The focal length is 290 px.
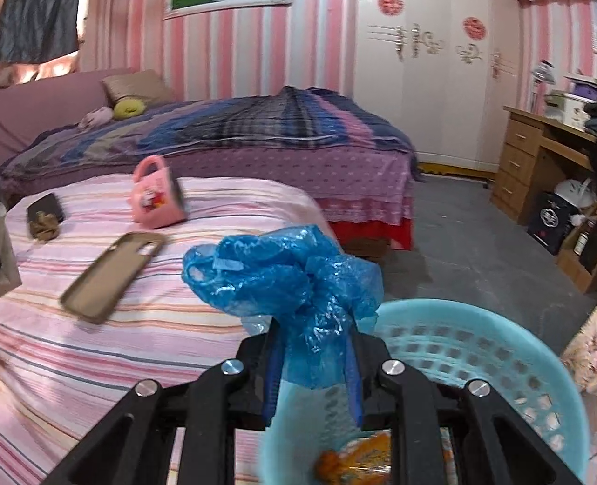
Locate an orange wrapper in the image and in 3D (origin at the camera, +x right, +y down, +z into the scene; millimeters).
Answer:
[351,468], at (62, 281, 269)

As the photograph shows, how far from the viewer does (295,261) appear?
0.114m

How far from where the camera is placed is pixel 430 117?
2.025m

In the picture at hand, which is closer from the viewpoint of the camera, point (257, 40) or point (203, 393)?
point (203, 393)

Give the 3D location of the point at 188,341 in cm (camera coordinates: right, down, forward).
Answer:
(-8.8, 7.9, 20.9)

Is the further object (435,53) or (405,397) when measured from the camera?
(435,53)

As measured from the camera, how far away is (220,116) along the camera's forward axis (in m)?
1.108

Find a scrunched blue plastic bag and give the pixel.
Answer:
(291, 277)

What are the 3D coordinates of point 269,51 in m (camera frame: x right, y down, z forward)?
(-0.295, -1.832, 2.318)

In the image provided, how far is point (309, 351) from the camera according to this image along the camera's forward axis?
108 mm

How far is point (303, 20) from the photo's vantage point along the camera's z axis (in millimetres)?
2138

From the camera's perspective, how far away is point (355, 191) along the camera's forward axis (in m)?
0.916

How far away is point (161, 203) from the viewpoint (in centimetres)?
33.7

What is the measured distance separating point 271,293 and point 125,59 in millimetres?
3492

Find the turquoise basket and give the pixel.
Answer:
[543, 380]

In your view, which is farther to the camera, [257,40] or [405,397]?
[257,40]

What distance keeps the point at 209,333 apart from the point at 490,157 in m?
2.762

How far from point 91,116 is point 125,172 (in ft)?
3.597

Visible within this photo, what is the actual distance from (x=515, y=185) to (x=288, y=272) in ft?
6.671

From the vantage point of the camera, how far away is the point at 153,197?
0.333 metres
